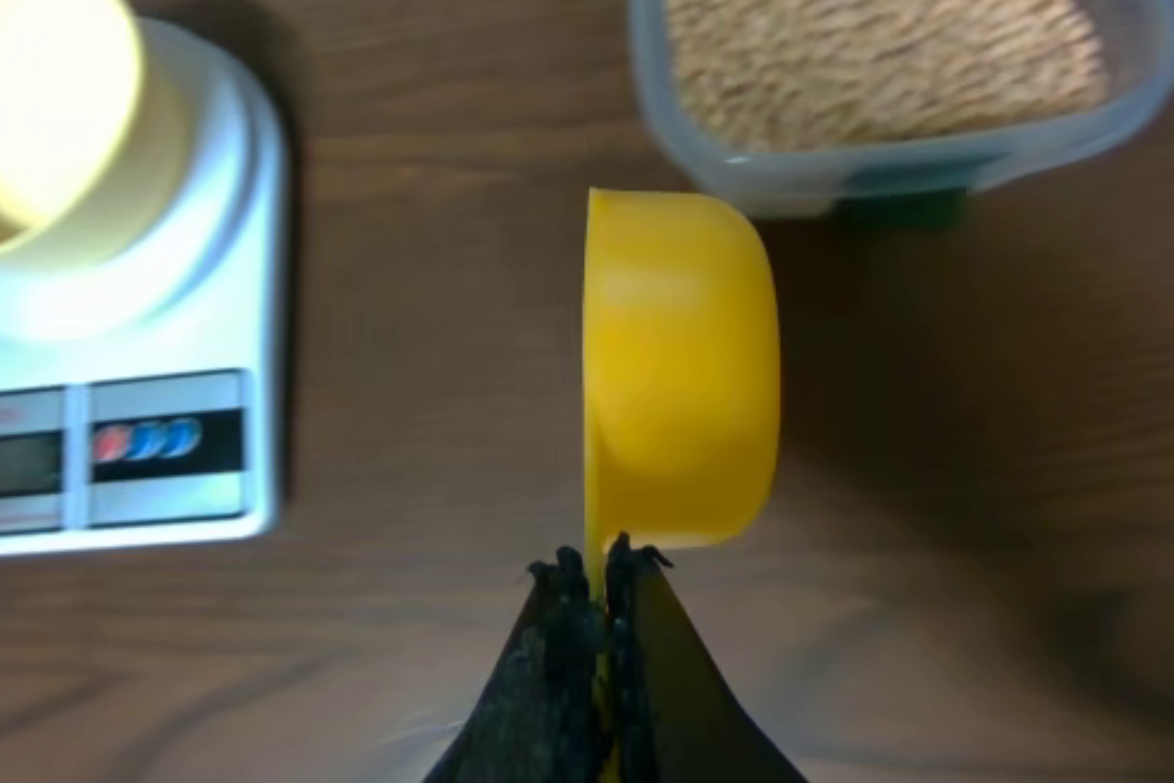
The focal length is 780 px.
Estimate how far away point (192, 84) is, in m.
0.31
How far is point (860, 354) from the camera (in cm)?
28.3
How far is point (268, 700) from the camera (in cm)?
27.6
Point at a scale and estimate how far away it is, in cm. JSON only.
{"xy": [89, 414], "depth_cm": 29.4}
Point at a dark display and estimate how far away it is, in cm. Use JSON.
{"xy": [3, 464], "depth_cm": 29.6}
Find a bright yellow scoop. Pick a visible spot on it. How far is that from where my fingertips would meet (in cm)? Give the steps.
Where the fingertips would meet: at (574, 633), depth ≈ 9.5 cm
Bright yellow scoop: at (683, 344), depth ≈ 10.0 cm
Forward = object depth - fingertip depth = 10.0 - 9.5 = 0.5 cm
Right of the fingertips ≈ 1.4 cm
Down from the fingertips ≈ -3.5 cm
Total distance = sqrt(forward^2 + right^2 + down^2) = sqrt(0.5^2 + 1.4^2 + (-3.5)^2) = 3.8 cm
